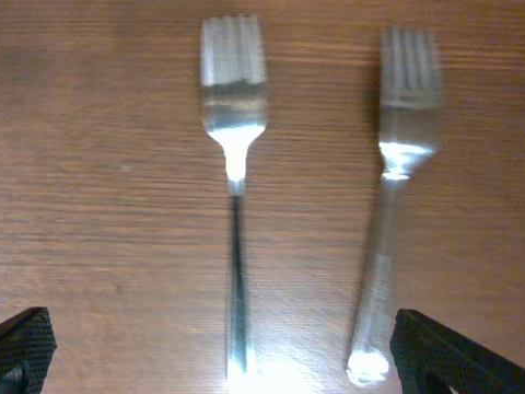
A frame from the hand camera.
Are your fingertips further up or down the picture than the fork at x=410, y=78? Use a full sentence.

The fingertips are further down in the picture.

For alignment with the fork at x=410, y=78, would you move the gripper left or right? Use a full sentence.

Horizontally, the fork at x=410, y=78 is offset from the gripper to the right.

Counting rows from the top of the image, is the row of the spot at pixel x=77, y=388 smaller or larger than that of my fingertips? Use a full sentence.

The row number is larger for the spot at pixel x=77, y=388.

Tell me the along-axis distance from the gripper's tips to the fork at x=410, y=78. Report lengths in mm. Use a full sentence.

Only counting the approach direction, the fork at x=410, y=78 is forward of the fingertip plane by 105 millimetres.

